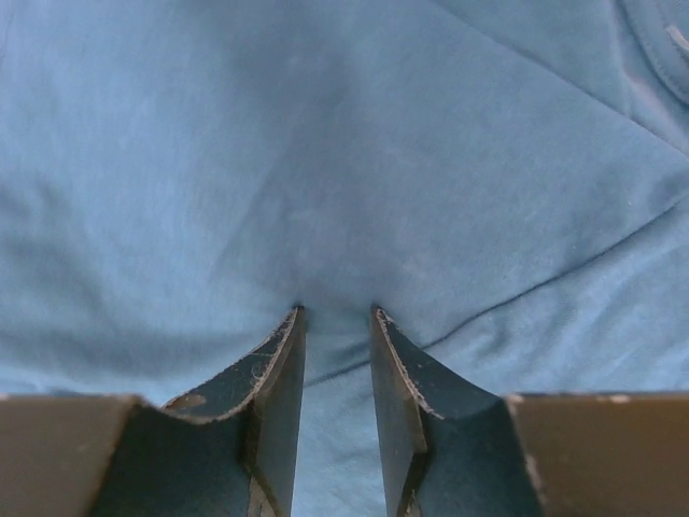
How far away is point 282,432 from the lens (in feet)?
0.274

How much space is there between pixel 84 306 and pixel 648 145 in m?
0.206

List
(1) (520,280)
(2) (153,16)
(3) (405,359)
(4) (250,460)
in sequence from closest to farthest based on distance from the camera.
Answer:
1. (4) (250,460)
2. (3) (405,359)
3. (2) (153,16)
4. (1) (520,280)

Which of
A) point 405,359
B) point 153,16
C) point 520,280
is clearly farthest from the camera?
point 520,280

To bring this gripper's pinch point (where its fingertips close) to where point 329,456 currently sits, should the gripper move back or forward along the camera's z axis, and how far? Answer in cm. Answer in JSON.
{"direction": "forward", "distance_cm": 2.4}

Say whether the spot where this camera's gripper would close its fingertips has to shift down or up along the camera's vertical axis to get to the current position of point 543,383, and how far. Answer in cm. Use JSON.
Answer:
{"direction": "down", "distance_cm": 2.7}

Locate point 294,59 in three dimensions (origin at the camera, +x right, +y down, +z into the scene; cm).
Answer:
(-1.5, -6.3, 13.2)

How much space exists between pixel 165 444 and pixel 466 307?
0.131m

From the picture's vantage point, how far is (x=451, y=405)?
0.227 ft

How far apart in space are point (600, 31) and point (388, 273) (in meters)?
0.100

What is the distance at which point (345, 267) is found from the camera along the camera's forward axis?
5.91 inches

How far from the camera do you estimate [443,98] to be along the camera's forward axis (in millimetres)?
134

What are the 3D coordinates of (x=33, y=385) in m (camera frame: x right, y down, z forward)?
(-0.122, 0.050, 0.165)

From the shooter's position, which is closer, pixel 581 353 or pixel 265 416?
pixel 265 416

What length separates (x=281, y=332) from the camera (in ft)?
0.380

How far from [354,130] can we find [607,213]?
0.299 feet

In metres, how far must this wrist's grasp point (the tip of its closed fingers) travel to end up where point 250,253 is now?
0.038

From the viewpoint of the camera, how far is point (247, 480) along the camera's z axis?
62 mm

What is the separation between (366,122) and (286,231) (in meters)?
0.045

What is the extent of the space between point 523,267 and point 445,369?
76 mm

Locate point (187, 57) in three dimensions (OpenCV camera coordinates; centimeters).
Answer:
(-4.9, -6.4, 13.2)

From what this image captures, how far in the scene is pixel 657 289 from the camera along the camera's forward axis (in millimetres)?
150

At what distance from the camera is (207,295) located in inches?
6.07

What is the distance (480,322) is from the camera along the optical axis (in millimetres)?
155

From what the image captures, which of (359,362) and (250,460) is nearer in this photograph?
(250,460)

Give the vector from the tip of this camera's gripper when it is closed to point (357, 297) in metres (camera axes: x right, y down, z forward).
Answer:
(0.008, -0.007, 0.004)
